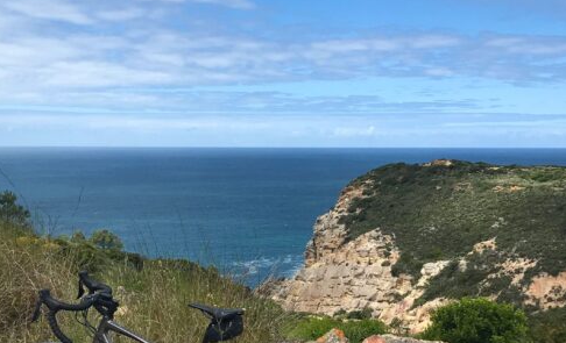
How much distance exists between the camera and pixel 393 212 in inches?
2210

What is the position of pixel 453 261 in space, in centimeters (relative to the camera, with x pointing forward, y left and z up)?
(4272, -1230, -647)

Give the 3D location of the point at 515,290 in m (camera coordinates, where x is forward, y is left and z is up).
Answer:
(35.96, -14.14, -7.24)

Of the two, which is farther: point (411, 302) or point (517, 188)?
point (517, 188)

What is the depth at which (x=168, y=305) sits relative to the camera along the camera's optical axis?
4916 millimetres

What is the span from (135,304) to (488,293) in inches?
1344

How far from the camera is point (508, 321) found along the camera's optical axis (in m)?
15.1

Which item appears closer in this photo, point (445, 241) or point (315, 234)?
point (445, 241)

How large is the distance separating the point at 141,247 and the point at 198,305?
3170mm

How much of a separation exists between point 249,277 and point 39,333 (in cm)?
199

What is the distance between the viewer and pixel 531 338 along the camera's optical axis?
17.4m

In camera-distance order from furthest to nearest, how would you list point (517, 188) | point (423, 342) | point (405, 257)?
1. point (517, 188)
2. point (405, 257)
3. point (423, 342)

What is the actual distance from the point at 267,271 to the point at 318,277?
3993cm

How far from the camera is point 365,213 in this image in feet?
188

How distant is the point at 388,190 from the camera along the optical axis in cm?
6244

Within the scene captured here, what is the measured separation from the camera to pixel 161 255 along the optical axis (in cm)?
630

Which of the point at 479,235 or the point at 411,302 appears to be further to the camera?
the point at 479,235

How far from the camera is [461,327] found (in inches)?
590

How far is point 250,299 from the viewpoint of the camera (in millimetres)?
5351

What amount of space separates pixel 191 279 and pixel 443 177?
61.0 meters

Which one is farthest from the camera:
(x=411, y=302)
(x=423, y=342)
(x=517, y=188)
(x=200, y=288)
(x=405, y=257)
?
(x=517, y=188)

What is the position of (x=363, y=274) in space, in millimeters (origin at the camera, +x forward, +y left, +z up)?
(44725, -6084, -7782)

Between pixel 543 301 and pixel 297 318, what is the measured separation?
32585 millimetres
